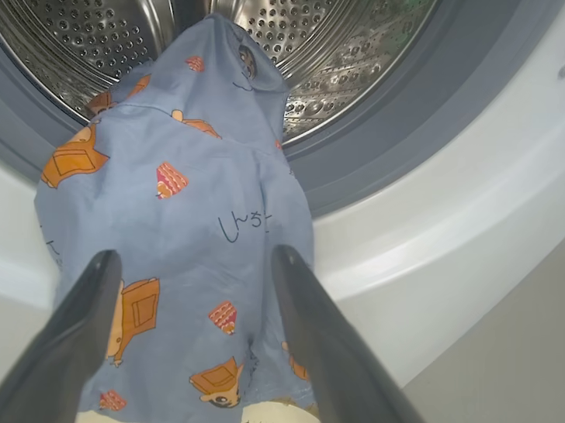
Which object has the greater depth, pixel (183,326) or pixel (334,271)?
pixel (334,271)
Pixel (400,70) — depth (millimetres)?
280
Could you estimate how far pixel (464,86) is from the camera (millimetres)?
234
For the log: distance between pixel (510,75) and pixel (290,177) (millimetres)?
131
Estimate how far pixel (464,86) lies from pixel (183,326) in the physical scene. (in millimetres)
211
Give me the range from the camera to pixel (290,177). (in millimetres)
248
